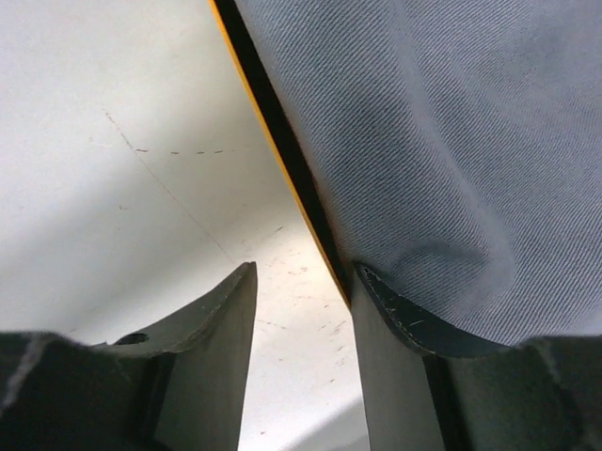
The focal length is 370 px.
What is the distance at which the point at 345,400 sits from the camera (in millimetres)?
304

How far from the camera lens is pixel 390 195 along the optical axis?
0.137 meters

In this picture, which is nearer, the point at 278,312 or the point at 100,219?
the point at 100,219

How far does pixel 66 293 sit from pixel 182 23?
0.602 feet

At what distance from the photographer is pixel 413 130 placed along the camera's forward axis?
0.432 ft

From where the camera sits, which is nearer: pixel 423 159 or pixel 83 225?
pixel 423 159

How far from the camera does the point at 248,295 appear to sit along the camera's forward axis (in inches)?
5.13

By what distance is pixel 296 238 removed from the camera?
262mm

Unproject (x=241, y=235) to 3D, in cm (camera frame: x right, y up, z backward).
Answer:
(-4.4, -0.5, -25.2)

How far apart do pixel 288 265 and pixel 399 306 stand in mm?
173

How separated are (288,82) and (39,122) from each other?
167mm

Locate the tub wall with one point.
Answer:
(268, 141)

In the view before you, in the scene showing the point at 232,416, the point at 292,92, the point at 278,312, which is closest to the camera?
the point at 232,416

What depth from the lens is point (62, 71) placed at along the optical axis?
0.207 meters

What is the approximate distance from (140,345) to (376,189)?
9.6 centimetres

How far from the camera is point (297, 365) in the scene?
28.6cm

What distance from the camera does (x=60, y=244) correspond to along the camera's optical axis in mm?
227

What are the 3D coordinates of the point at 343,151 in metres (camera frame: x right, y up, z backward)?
(0.014, 0.028, -0.134)
